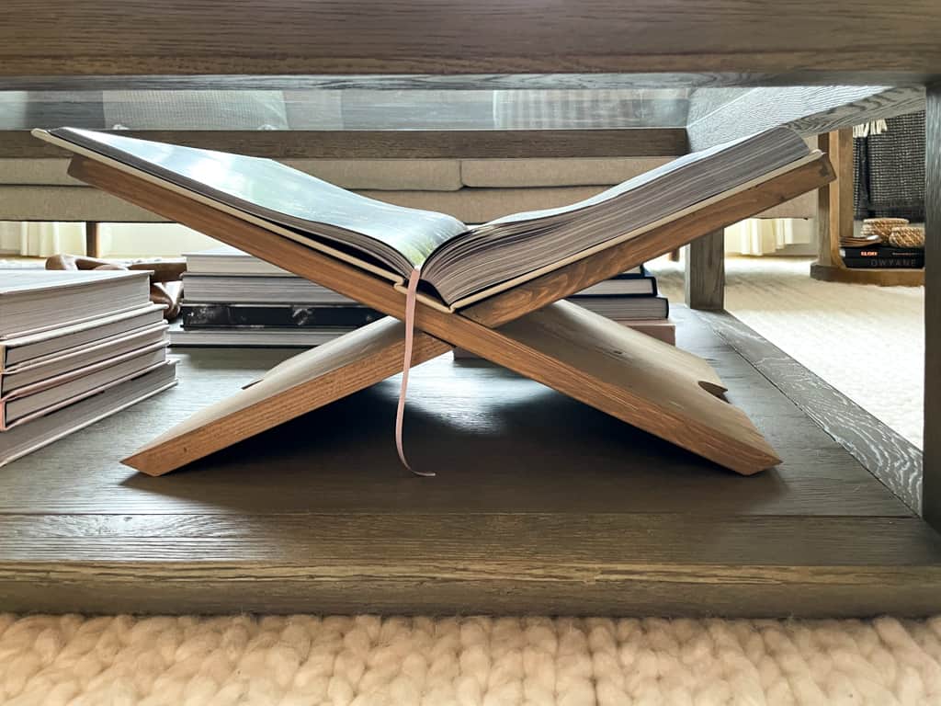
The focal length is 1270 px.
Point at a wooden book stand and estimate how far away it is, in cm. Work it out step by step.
Location: (481, 328)
Opposite edges: (69, 170), (718, 380)
Span in the image = sqrt((718 - 69)^2 + (380 - 170)^2) = 682 px
Actual span ≈ 42.0 cm
Depth = focal length * actual span / span in the image = 1270 * 42.0 / 682 = 78.2 cm
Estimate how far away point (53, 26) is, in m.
0.699
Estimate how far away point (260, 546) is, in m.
0.697
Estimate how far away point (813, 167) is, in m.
0.734
